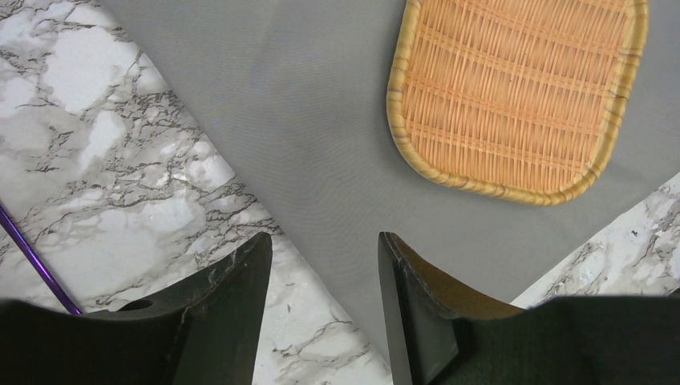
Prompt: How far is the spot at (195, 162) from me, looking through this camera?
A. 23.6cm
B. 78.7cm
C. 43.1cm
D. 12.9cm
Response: A

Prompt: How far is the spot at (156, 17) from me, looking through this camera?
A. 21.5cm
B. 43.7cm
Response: A

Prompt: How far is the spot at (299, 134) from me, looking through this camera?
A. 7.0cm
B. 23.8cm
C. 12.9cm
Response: B

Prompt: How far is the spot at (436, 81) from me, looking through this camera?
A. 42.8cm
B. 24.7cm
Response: B

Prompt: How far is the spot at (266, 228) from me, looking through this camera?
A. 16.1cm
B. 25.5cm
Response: B

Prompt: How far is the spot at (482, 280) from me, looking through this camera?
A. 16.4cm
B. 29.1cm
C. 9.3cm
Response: B

